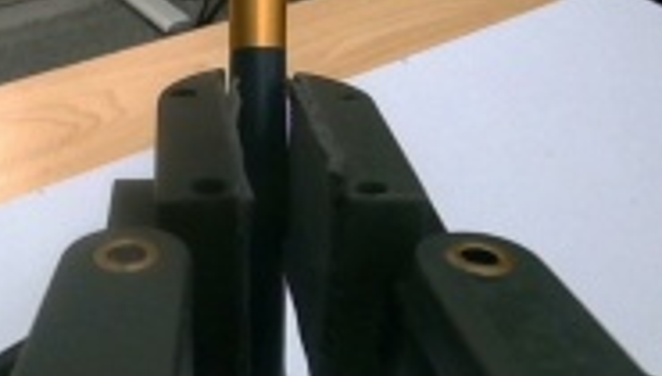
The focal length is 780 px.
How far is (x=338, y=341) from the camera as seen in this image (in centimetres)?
8.9

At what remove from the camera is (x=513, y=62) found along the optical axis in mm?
417

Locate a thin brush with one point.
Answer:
(259,145)

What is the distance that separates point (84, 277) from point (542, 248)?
25.8 centimetres

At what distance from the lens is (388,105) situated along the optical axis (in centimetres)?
36.5

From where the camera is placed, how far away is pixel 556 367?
66mm

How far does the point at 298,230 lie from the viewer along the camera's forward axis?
10.0 cm

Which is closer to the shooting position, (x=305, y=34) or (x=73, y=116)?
(x=73, y=116)

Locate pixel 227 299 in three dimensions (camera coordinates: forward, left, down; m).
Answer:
(0.085, 0.012, 0.012)

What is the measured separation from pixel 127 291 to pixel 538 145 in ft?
1.03

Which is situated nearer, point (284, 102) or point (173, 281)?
point (173, 281)

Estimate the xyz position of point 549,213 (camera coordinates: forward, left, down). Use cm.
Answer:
(32.6, -8.5, 1.0)

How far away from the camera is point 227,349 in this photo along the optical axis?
86mm

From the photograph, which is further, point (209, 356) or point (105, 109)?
point (105, 109)

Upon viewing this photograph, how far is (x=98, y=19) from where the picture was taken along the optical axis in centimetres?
170.0

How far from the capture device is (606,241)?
319 millimetres

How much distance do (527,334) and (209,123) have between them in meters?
0.05
